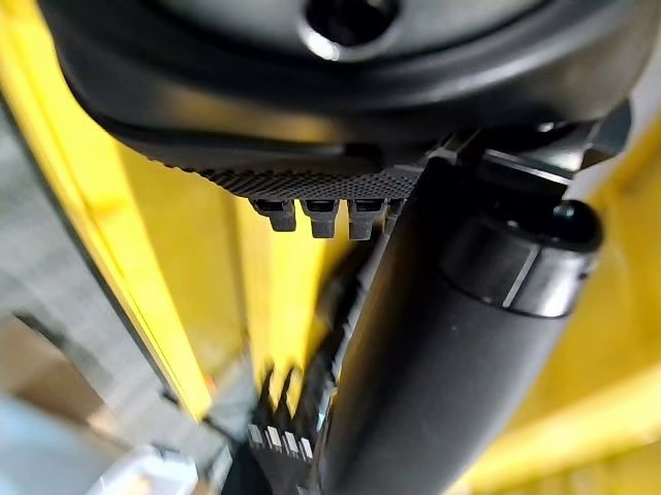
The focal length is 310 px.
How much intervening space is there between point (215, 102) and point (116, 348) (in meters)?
1.090

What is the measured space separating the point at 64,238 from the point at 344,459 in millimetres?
824

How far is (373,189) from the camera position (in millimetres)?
94

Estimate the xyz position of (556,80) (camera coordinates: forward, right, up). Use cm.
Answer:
(3.9, 2.7, 2.3)

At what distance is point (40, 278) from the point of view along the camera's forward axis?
2.116 feet

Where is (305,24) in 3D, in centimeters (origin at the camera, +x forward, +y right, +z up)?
(3.8, -0.5, 2.8)

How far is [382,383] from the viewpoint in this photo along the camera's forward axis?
0.070 meters

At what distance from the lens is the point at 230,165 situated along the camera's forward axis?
6.5 centimetres

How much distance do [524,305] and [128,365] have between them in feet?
3.915

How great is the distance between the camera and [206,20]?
0.038 m

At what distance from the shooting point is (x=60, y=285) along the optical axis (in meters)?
0.682

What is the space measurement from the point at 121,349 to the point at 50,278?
32.9cm

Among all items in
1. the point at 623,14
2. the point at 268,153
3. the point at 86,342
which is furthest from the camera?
the point at 86,342

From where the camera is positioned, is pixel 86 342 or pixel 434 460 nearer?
pixel 434 460

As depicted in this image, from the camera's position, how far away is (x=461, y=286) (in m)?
0.053

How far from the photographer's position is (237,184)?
9.3cm

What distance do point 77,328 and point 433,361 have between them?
97.9 centimetres

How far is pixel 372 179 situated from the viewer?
87 mm

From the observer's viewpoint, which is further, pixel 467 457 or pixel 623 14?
pixel 467 457

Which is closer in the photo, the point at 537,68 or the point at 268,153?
the point at 537,68

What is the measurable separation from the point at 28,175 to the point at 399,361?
0.785 metres

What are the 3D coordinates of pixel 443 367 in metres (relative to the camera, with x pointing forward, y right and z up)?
(0.060, 0.019, -0.021)

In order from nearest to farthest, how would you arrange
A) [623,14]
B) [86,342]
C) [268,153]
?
[623,14]
[268,153]
[86,342]
